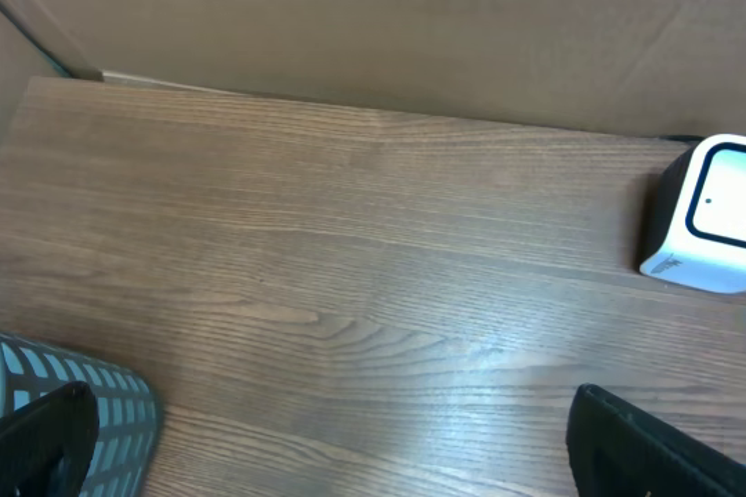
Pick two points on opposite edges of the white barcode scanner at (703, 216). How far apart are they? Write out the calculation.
Actual span ≈ 13.9 cm
Edge pixels: (703, 141), (703, 289)
Apparent span = 289 - 141 = 148 px
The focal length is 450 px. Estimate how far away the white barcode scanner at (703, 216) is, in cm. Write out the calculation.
Distance = focal length × actual span / apparent span = 450 × 13.9 / 148 = 42.3 cm
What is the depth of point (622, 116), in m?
0.476
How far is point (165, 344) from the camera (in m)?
0.490
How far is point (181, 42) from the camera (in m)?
0.546
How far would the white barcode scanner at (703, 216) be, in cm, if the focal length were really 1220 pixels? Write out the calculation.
Distance = focal length × actual span / apparent span = 1220 × 13.9 / 148 = 114.6 cm
